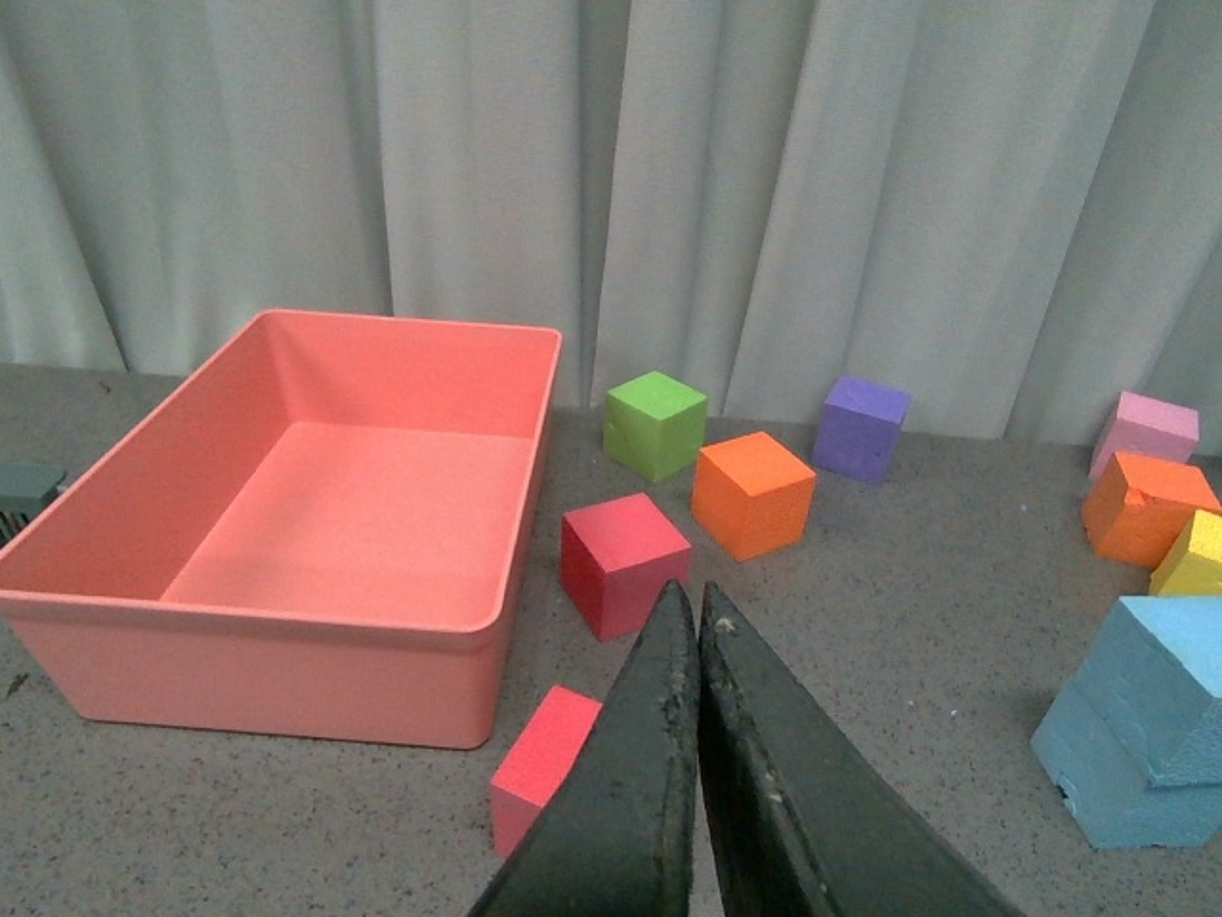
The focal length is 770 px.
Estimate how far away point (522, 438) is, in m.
0.664
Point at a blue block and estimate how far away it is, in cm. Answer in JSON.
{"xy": [1148, 677], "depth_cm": 34.0}
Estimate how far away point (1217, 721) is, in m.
0.317
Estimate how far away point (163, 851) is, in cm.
35.0
